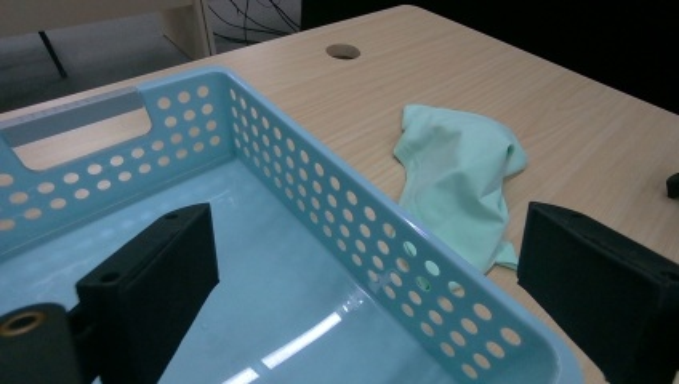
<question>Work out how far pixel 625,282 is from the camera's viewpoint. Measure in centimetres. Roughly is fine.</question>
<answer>Around 6 centimetres.</answer>
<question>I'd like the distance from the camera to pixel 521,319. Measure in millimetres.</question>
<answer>Looks like 147 millimetres.</answer>
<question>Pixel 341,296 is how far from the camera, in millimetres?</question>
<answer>Maybe 234 millimetres.</answer>
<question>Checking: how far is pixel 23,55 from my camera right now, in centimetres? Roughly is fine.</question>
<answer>About 172 centimetres from the camera.</answer>
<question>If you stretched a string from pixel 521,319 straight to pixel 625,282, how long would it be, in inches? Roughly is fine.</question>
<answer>My estimate is 4 inches.</answer>
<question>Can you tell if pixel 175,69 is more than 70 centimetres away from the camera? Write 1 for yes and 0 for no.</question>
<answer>0</answer>
